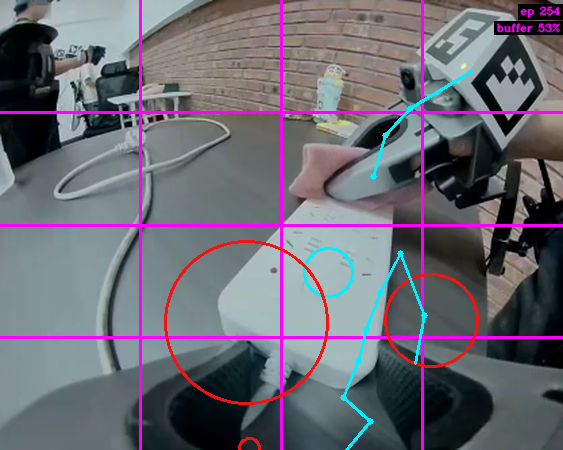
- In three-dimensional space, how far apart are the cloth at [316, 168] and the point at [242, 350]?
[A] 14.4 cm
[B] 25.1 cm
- A
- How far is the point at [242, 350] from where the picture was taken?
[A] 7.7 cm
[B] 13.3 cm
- A
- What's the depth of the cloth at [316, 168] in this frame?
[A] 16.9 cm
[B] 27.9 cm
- A
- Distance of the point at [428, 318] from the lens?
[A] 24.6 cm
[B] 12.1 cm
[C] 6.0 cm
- B
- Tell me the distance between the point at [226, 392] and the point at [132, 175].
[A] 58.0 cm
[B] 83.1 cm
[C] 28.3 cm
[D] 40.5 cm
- C
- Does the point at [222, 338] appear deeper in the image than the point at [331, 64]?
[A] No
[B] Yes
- A
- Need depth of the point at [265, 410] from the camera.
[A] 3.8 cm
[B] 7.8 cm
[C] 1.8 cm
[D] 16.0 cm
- B
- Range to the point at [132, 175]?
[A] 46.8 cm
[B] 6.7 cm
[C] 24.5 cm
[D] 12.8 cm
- C
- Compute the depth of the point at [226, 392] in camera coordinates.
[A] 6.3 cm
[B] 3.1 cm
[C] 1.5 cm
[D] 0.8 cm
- A
